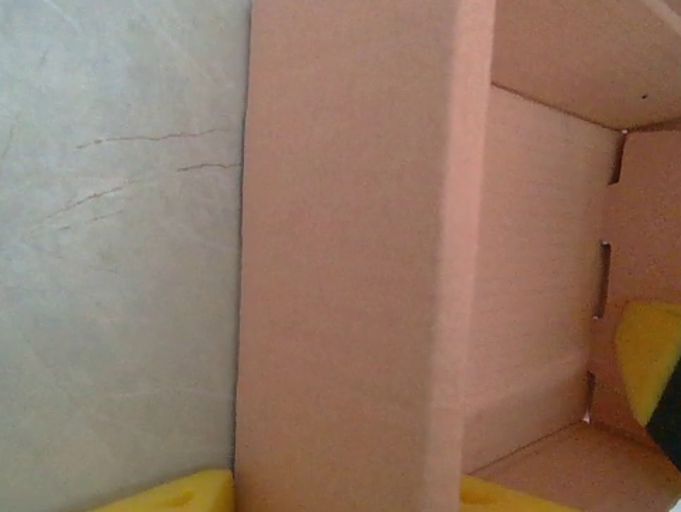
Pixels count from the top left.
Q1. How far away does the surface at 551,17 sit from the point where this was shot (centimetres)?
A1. About 9.9 cm

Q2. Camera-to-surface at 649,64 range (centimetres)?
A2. About 12.5 cm

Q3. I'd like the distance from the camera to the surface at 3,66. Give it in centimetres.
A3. About 6.5 cm

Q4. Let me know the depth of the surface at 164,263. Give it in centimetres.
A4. About 8.1 cm

